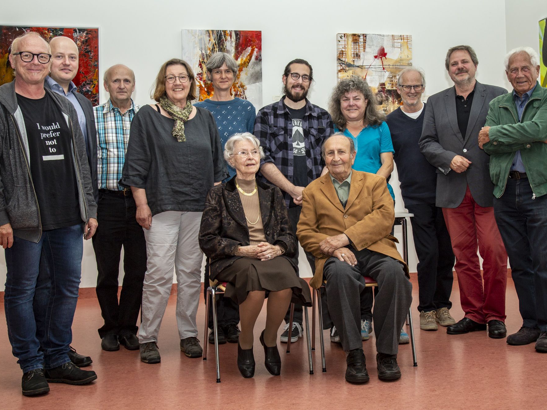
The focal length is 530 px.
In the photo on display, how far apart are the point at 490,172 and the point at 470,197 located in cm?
26

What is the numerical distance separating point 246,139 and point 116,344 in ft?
5.35

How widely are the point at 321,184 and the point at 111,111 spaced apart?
1488 mm

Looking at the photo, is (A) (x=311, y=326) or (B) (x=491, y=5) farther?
(B) (x=491, y=5)

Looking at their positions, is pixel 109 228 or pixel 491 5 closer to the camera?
pixel 109 228

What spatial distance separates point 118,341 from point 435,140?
2.62 metres

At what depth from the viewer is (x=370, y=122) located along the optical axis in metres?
3.61

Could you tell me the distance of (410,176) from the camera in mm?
3936

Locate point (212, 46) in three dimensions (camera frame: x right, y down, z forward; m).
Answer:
(-0.61, -1.59, 5.35)

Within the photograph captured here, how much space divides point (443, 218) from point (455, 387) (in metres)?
1.58

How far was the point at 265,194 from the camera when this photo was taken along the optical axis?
3176mm

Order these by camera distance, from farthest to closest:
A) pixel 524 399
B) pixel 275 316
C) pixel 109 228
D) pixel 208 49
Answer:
pixel 208 49 > pixel 109 228 > pixel 275 316 > pixel 524 399

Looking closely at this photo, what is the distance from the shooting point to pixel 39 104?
8.95 feet

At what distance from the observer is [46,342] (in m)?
2.82

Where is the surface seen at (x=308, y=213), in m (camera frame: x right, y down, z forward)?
(0.21, 0.05, 3.17)

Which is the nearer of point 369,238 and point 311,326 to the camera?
point 369,238

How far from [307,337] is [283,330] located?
105 cm

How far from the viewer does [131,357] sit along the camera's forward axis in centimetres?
334

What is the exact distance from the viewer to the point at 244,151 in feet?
10.2

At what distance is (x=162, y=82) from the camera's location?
131 inches

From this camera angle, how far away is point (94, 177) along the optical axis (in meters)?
3.22

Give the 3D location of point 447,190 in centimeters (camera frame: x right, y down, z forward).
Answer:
(120, -10, 369)

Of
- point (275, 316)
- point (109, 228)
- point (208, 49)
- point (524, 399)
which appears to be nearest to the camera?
point (524, 399)
